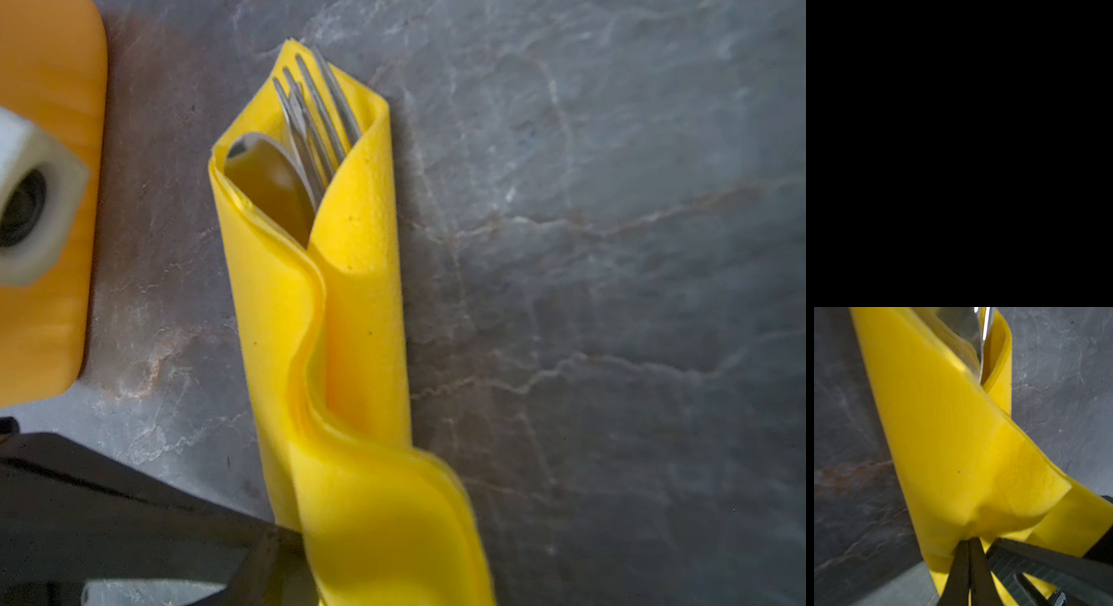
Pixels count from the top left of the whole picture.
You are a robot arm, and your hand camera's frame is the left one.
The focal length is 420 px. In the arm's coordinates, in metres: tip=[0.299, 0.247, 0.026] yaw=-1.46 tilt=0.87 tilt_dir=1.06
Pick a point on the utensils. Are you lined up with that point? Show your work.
Utensils: at (313, 125)
Spot straight below the gripper: (338, 551)
Offset right in the image: about -0.017 m
Offset up in the image: about 0.095 m
Image right, in the arm's axes = (cos(yaw), sin(yaw)) = (cos(-1.46), sin(-1.46)) = (0.111, -0.994)
Image up, in the arm's axes = (-sin(yaw), cos(yaw)) = (0.994, 0.111)
Move = offset right * image right + offset up * image up = -0.017 * (0.111, -0.994) + 0.095 * (0.994, 0.111) = (0.093, 0.027) m
Target = tip + move = (0.299, 0.247) + (0.093, 0.027) = (0.392, 0.274) m
Length of the move = sqrt(0.093^2 + 0.027^2) = 0.097 m
Lined up (within 0.02 m)? 0.097 >= 0.02, so no
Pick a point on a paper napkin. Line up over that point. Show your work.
Paper napkin: at (360, 351)
Spot straight below the gripper: (338, 551)
Offset right in the image: about 0.006 m
Offset up in the image: about 0.043 m
Image right, in the arm's axes = (cos(yaw), sin(yaw)) = (cos(-1.46), sin(-1.46)) = (0.111, -0.994)
Image up, in the arm's axes = (-sin(yaw), cos(yaw)) = (0.994, 0.111)
Move = offset right * image right + offset up * image up = 0.006 * (0.111, -0.994) + 0.043 * (0.994, 0.111) = (0.043, -0.001) m
Target = tip + move = (0.299, 0.247) + (0.043, -0.001) = (0.342, 0.246) m
Length of the move = sqrt(0.043^2 + (-0.001)^2) = 0.043 m
Lined up before moving (within 0.02 m)? 0.043 >= 0.02, so no
